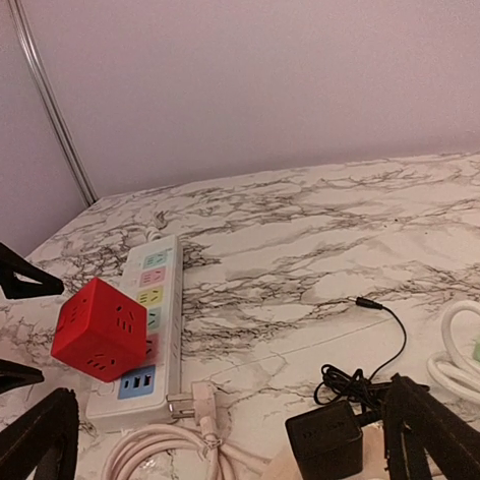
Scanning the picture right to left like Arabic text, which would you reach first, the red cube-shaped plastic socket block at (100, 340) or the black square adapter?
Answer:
the black square adapter
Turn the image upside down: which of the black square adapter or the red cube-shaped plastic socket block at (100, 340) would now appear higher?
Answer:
the black square adapter
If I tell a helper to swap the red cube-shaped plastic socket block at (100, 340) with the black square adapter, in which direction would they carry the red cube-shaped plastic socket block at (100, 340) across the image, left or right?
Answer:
right
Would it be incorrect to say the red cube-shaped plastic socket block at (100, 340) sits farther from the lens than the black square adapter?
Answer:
no
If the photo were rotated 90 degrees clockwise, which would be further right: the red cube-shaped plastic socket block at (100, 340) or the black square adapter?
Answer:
the red cube-shaped plastic socket block
